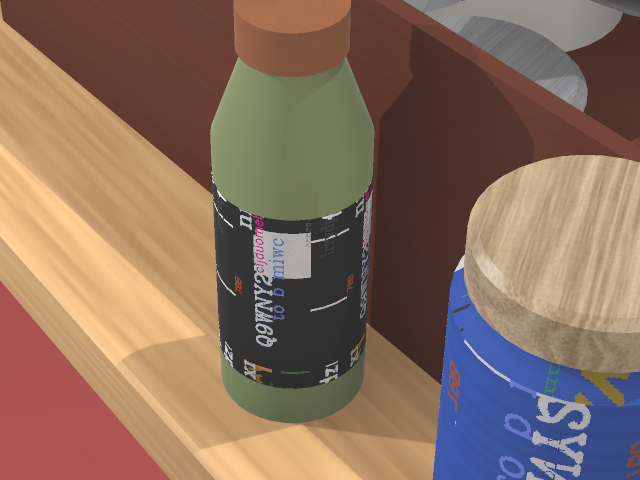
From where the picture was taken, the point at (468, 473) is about 33 centimetres away.
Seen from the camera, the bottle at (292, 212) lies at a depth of 39 centimetres.
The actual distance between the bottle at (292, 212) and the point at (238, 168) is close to 2 centimetres.
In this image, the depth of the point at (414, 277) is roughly 45 centimetres.
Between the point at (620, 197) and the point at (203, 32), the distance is 21 centimetres.
